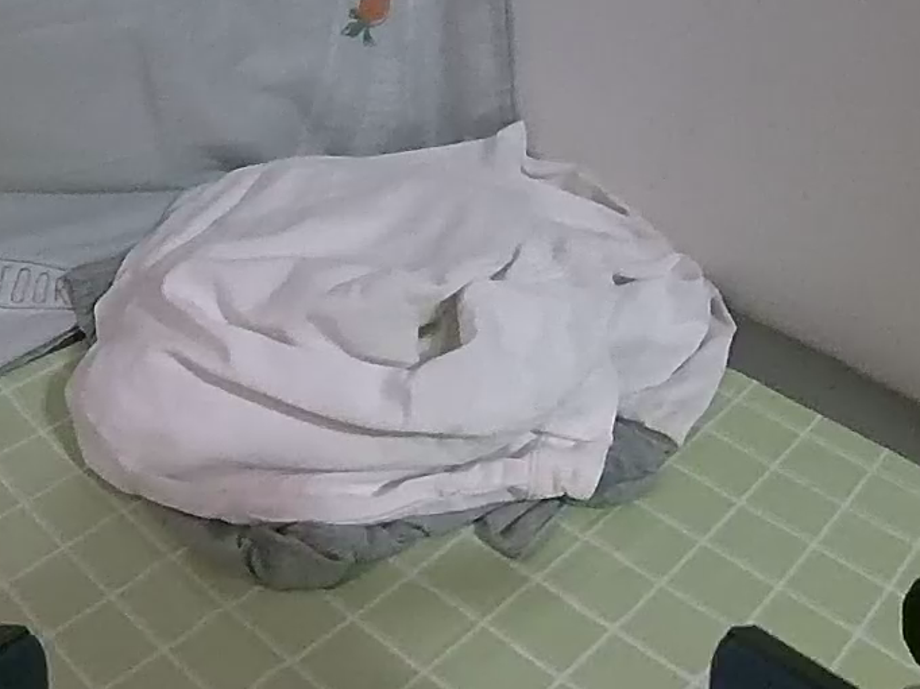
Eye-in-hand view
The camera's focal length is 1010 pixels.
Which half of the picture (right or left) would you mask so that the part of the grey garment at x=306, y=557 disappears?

Left

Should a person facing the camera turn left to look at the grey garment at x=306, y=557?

No

